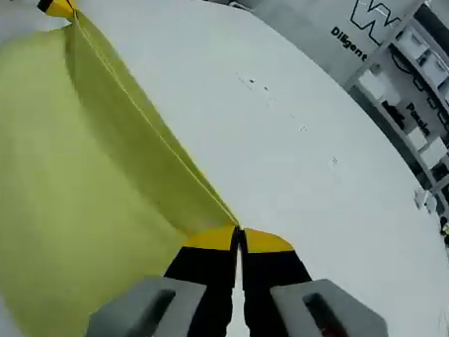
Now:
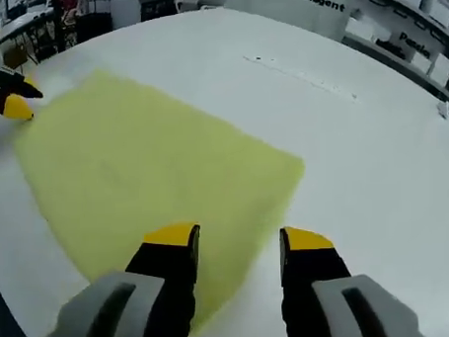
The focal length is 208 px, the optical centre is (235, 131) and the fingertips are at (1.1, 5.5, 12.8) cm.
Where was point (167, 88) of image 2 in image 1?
[142, 71]
